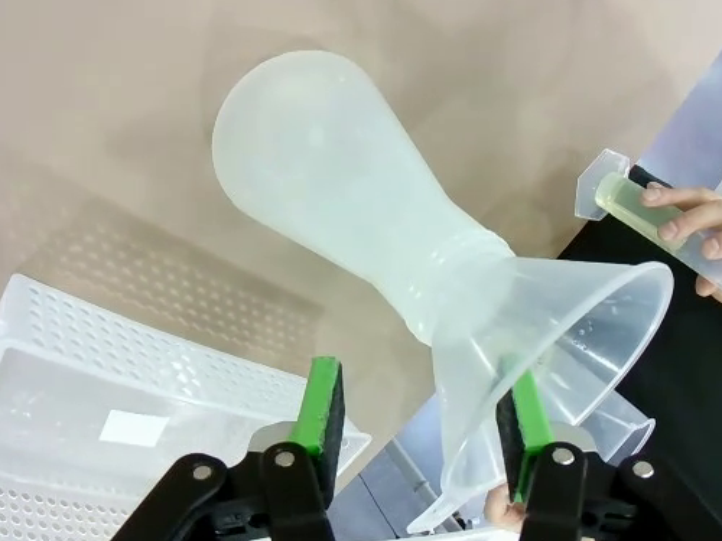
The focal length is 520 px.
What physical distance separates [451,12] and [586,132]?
206 millimetres

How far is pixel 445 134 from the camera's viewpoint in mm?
361

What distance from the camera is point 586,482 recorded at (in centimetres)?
9.4

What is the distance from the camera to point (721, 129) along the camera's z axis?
2723 mm

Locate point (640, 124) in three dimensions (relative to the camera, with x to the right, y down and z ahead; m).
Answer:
(0.289, -0.152, 0.476)

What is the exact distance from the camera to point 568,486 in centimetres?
8.9

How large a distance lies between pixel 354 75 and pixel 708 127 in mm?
3206

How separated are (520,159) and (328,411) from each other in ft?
1.132

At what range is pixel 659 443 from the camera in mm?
424

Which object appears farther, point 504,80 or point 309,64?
point 504,80

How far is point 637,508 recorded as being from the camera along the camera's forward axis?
0.087 m

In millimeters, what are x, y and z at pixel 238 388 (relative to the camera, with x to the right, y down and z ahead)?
(-81, 78, 333)

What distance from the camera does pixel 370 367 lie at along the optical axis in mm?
474

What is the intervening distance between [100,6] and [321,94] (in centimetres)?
13.1

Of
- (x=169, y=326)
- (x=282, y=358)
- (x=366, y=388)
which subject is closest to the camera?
(x=169, y=326)

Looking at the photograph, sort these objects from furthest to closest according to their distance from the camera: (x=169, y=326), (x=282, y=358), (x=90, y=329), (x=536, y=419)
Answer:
(x=282, y=358)
(x=169, y=326)
(x=90, y=329)
(x=536, y=419)

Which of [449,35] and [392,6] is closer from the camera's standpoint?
[392,6]

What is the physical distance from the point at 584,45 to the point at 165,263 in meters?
0.356

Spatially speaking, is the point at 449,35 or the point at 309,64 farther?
the point at 449,35

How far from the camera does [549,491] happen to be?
8.9cm

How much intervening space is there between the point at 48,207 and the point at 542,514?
0.272m

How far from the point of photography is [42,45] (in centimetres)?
20.2

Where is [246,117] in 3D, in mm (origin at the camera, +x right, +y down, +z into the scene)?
(-64, -84, 277)
